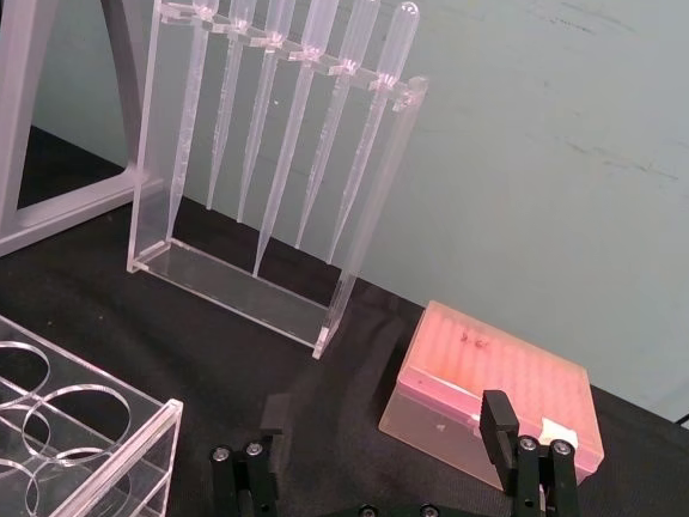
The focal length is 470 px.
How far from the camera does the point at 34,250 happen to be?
0.340 metres

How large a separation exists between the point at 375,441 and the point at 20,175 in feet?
0.943

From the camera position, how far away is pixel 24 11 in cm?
27.4

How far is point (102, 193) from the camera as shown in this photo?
0.405 meters

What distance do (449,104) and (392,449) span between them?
0.465 meters

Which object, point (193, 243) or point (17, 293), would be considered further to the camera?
point (193, 243)

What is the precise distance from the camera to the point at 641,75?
52.1 centimetres

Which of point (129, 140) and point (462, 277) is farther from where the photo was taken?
point (462, 277)

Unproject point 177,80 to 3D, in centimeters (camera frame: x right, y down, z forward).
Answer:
(-10.3, -11.0, 29.0)

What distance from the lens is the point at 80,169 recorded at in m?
0.466

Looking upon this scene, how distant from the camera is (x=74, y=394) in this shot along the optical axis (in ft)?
0.850

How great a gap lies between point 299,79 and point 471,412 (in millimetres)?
217

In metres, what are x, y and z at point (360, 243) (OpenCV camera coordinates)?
(0.011, -0.010, 0.327)

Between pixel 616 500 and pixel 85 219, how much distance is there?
0.447 m

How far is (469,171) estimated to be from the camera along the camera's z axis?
2.093 feet

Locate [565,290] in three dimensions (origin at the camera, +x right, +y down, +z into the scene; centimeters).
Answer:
(31.4, 4.5, 66.4)

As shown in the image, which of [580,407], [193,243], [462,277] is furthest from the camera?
[462,277]

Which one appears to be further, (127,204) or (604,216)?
(604,216)

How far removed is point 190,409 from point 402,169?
0.482 meters

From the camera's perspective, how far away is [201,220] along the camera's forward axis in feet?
1.444

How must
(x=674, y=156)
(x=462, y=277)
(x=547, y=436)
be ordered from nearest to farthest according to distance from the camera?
1. (x=547, y=436)
2. (x=674, y=156)
3. (x=462, y=277)

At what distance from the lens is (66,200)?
1.246 feet

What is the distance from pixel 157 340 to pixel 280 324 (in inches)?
3.34
